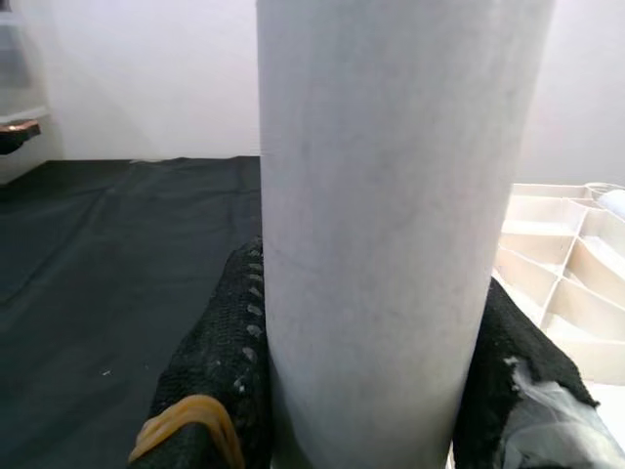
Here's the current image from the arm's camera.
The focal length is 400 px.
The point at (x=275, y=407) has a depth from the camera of 63 mm.
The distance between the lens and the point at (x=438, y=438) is 62 mm.
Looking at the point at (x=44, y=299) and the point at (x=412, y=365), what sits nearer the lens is the point at (x=412, y=365).
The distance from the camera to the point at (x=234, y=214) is 476 mm.
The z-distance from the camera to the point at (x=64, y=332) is 303 mm.
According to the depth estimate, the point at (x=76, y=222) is 445 mm from the camera.
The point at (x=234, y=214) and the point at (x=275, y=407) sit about 424 mm from each other.
